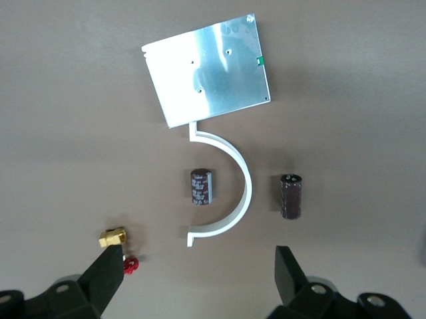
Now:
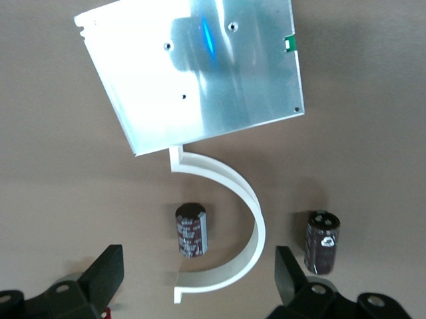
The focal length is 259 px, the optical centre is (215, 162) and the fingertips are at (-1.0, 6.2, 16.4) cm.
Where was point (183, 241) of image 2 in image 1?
[195, 192]
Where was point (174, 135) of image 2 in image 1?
[191, 115]
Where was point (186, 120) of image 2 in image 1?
[199, 105]
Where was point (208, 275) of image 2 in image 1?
[212, 225]
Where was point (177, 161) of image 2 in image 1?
[194, 134]
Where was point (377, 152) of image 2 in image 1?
[324, 131]
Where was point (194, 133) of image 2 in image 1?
[204, 113]
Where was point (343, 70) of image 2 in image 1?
[295, 77]
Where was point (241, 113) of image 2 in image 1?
[233, 101]
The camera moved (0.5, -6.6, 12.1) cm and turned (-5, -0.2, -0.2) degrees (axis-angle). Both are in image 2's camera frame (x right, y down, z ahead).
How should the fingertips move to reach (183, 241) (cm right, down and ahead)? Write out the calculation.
Match in image 1: (195, 192)
Lens distortion: small
Without the rotation = (195, 192) rotated by (5, 0.2, 0.2) degrees = (196, 169)
Disparity in y = 169 - 241 = -72 px
Pixels from centre = 169 - 162 = 7 px
Depth = (focal length * move down - pixels from centre * move ahead) / disparity = (259 * (-6.6) - 7 * 12.1) / (-72) = (-1709.4 - 84.7) / (-72) = -1794.1 / (-72) = 24.9 cm
Right of the camera = (x - centre x) * depth / focal length = (183 - 215) * 24.9 / 259 = -3.1 cm
Down from the camera = (y - centre y) * depth / focal length = (241 - 162) * 24.9 / 259 = 7.6 cm
From the fingertips = (right, down, depth) - fingertips = (-3.1, 7.6, 24.9) - (-1.0, 6.2, 16.4) = (-2.1, 1.4, 8.5) cm
Is that point where the fingertips would close? no
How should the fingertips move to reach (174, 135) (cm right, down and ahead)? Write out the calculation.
Match in image 1: (191, 115)
Lens distortion: small
Without the rotation = (191, 115) rotated by (5, 0.2, 0.2) degrees = (192, 91)
Disparity in y = 91 - 135 = -44 px
Pixels from centre = 91 - 162 = -71 px
Depth = (focal length * move down - pixels from centre * move ahead) / disparity = (259 * (-6.6) - (-71) * 12.1) / (-44) = (-1709.4 - (-859.1)) / (-44) = -850.3 / (-44) = 19.3 cm
Right of the camera = (x - centre x) * depth / focal length = (174 - 215) * 19.3 / 259 = -3.1 cm
Down from the camera = (y - centre y) * depth / focal length = (135 - 162) * 19.3 / 259 = -2.0 cm
From the fingertips = (right, down, depth) - fingertips = (-3.1, -2.0, 19.3) - (-1.0, 6.2, 16.4) = (-2.1, -8.2, 2.9) cm
Is that point where the fingertips would close? no
